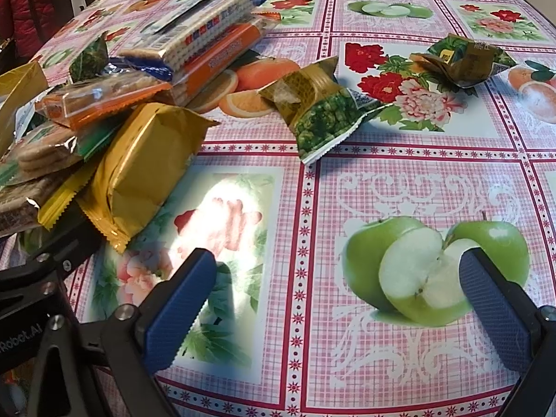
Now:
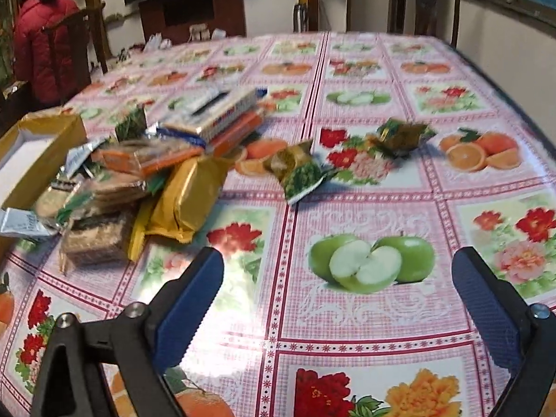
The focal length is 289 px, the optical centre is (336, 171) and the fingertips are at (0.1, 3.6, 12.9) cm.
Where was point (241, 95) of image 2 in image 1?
[230, 0]
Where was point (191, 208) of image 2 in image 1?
[133, 191]
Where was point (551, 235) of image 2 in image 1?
out of view
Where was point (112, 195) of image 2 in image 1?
[35, 162]
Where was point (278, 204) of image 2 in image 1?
[286, 162]
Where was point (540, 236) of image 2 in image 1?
out of view
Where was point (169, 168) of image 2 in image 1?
[119, 115]
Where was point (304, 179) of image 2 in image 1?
[331, 122]
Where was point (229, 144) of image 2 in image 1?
[210, 70]
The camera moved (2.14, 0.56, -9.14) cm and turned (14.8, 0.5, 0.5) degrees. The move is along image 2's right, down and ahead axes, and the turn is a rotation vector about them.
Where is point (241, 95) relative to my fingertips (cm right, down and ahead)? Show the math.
Match in image 1: (230, 0)
Lens distortion: too large to triangulate
Estimated depth ≈ 29.6 cm
Right of the camera ≈ -10.4 cm
Down from the camera ≈ -8.3 cm
From the fingertips = (right, down, depth) - fingertips = (-10.4, -8.3, 29.6) - (0.1, 3.6, 12.9) = (-10.5, -11.9, 16.7) cm
Would the fingertips close on that exact spot? no
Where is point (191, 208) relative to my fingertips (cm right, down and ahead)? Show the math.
Match in image 1: (133, 191)
Lens distortion: too large to triangulate
Estimated depth ≈ 19.1 cm
Right of the camera ≈ -10.6 cm
Down from the camera ≈ 2.7 cm
From the fingertips = (right, down, depth) - fingertips = (-10.6, 2.7, 19.1) - (0.1, 3.6, 12.9) = (-10.7, -0.9, 6.2) cm
Would the fingertips close on that exact spot? no
